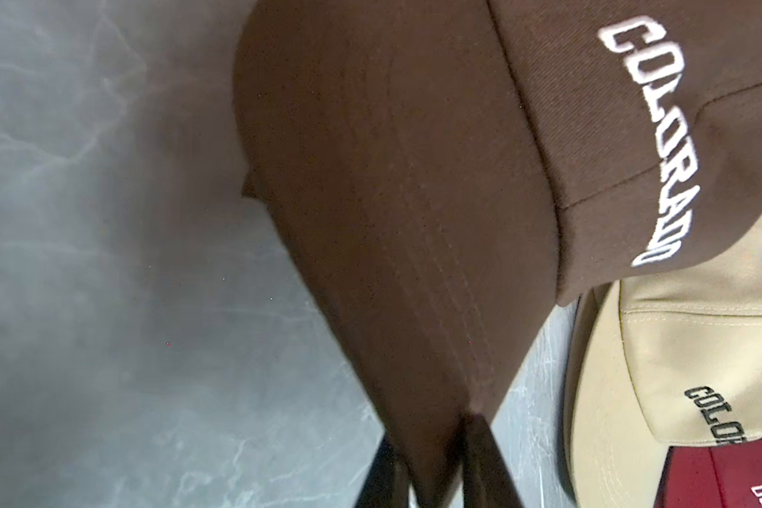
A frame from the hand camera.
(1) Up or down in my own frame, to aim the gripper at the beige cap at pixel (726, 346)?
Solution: down
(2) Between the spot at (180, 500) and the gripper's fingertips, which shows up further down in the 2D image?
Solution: the spot at (180, 500)
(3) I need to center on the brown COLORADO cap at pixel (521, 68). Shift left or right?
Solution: right
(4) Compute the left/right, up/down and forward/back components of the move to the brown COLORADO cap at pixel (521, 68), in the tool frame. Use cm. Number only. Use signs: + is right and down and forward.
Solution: [2.3, -6.1, 6.2]
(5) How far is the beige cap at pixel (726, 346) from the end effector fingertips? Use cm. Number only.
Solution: 23.5
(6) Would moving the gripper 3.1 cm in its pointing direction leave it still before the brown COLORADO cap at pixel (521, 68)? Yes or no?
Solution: yes
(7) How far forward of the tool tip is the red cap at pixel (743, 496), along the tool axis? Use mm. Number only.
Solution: 160
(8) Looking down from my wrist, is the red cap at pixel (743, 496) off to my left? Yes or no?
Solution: no
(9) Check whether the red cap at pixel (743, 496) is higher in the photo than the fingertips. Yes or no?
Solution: no
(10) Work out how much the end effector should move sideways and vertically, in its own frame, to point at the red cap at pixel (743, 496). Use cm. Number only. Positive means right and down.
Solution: [25.9, 29.9]
